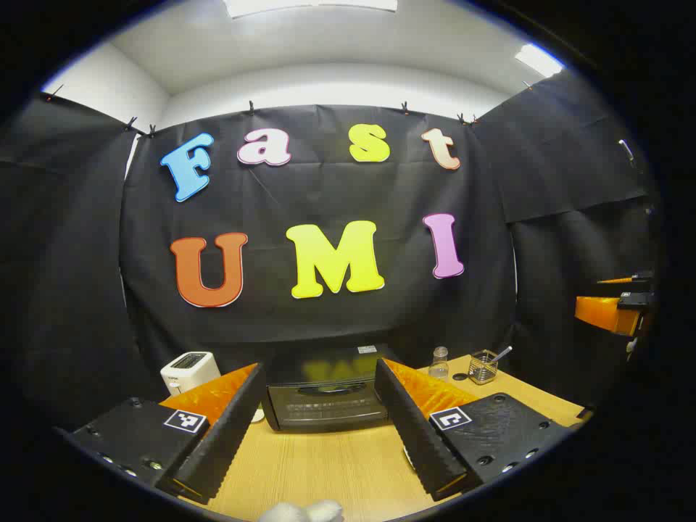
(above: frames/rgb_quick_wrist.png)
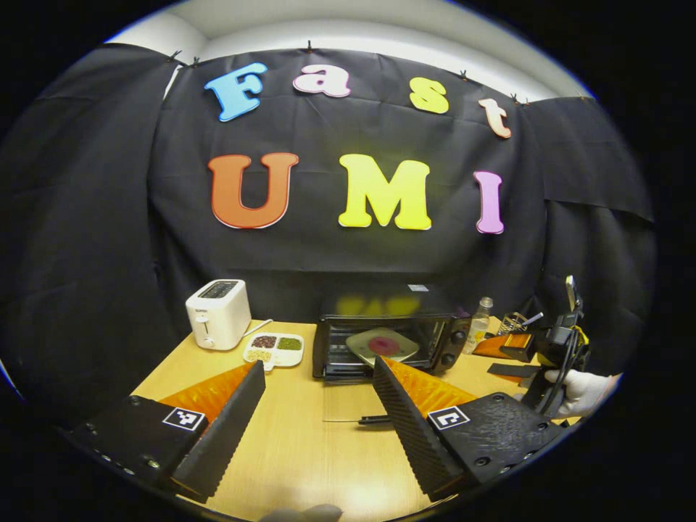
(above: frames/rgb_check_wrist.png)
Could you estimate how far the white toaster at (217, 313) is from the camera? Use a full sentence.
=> The white toaster at (217, 313) has a depth from the camera of 0.448 meters.
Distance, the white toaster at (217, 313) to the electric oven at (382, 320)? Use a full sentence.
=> Going straight from the white toaster at (217, 313) to the electric oven at (382, 320) covers 0.357 meters.
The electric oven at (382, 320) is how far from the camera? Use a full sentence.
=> The distance between the lens and the electric oven at (382, 320) is 0.392 meters.
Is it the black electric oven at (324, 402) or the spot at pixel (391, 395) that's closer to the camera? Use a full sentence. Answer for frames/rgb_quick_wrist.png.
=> From the camera's viewpoint, the closer of the black electric oven at (324, 402) and the spot at pixel (391, 395) is the spot at pixel (391, 395).
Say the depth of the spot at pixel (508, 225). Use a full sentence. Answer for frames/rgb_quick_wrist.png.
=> The camera is separated from the spot at pixel (508, 225) by 0.896 meters.
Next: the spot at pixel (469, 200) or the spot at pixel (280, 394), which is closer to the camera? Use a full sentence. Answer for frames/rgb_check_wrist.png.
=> Of the spot at pixel (280, 394) and the spot at pixel (469, 200), the one nearer the lens is the spot at pixel (280, 394).
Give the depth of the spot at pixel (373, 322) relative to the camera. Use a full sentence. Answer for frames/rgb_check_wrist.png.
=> The depth at the spot at pixel (373, 322) is 0.391 meters.
